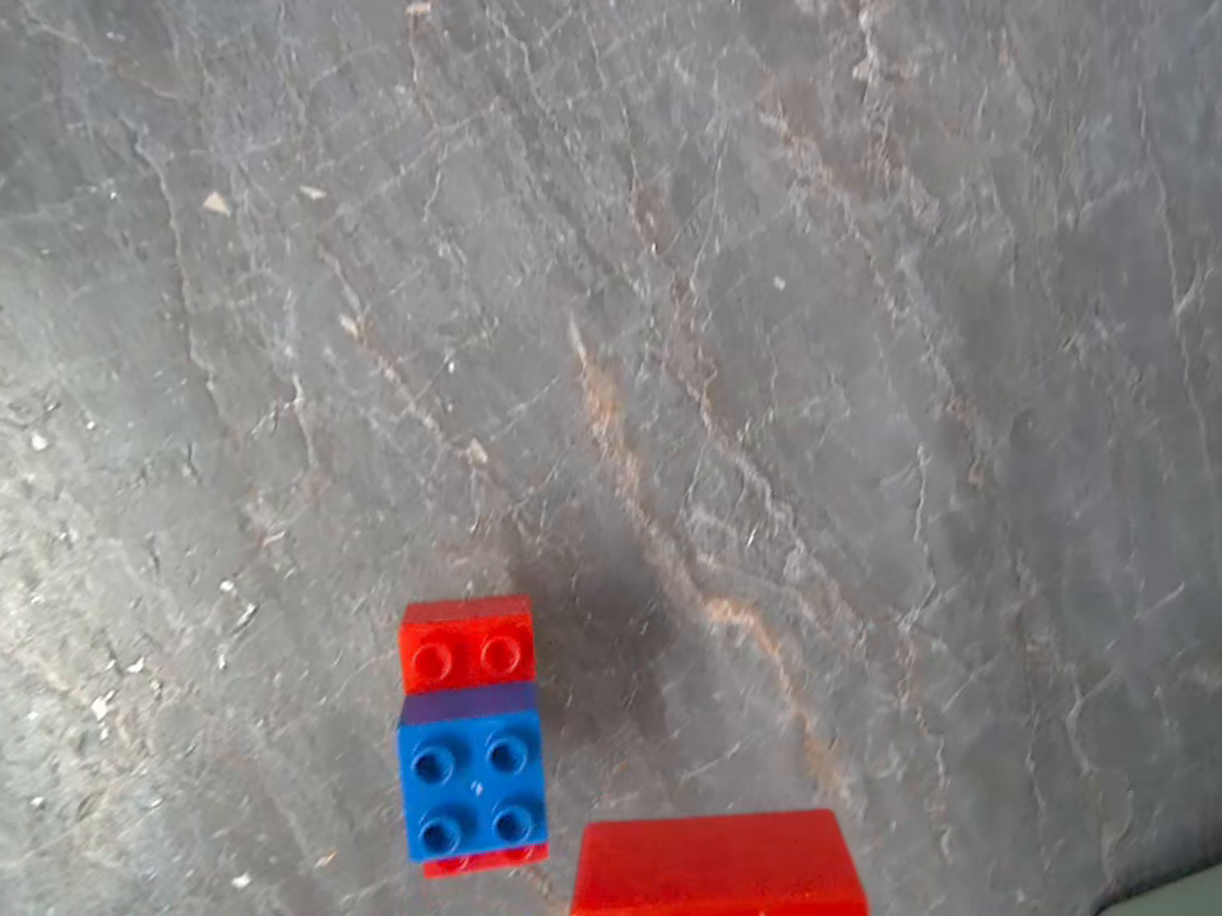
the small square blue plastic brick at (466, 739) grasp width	3 centimetres
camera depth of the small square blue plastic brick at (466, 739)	21 centimetres
